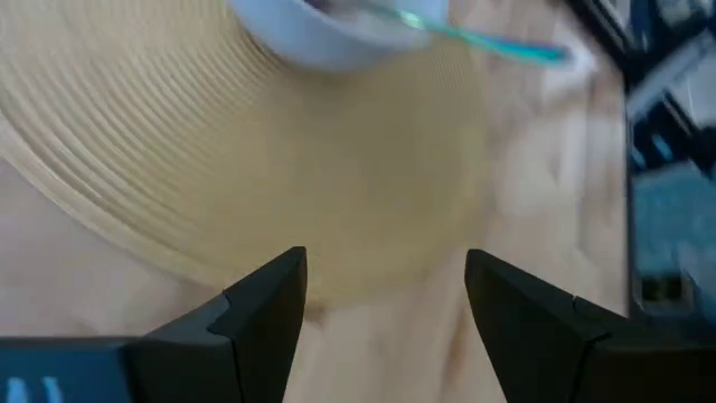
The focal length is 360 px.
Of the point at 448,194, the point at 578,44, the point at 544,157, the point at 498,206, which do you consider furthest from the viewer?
the point at 578,44

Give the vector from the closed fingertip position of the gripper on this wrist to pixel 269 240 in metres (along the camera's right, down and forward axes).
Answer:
(-0.060, 0.000, 0.089)

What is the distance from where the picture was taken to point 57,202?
0.506ft

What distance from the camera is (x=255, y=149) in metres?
0.21

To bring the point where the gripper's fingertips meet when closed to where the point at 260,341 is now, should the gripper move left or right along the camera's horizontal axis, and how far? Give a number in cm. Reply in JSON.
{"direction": "left", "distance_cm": 2.9}

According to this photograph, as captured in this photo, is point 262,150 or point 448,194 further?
point 448,194

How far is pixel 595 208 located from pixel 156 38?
18.07 inches

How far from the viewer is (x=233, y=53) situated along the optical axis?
8.62 inches

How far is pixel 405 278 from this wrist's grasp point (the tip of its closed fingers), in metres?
0.14

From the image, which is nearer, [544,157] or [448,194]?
[448,194]

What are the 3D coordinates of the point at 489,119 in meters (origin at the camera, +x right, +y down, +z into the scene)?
(0.125, -0.085, 0.352)

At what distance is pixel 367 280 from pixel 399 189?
7.2cm

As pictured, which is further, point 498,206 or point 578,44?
point 578,44

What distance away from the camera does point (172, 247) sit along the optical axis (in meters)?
0.17

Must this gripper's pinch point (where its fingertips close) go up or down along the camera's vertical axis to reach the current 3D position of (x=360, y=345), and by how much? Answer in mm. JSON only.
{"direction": "down", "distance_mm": 63}

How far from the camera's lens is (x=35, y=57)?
163mm

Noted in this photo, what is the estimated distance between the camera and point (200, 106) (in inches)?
7.82

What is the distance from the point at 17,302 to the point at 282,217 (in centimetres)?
11.5

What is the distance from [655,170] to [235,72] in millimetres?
862

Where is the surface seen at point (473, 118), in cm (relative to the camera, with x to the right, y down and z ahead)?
(10.5, -8.2, 33.7)

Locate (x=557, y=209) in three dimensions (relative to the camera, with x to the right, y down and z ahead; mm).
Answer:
(205, 4, 374)

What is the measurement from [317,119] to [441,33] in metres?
0.19

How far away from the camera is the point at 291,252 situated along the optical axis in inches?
4.02

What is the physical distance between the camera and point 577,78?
1.679ft

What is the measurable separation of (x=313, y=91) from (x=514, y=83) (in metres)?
0.26

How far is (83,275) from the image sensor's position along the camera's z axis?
0.499 feet

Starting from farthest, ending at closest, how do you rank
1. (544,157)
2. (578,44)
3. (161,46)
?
(578,44)
(544,157)
(161,46)
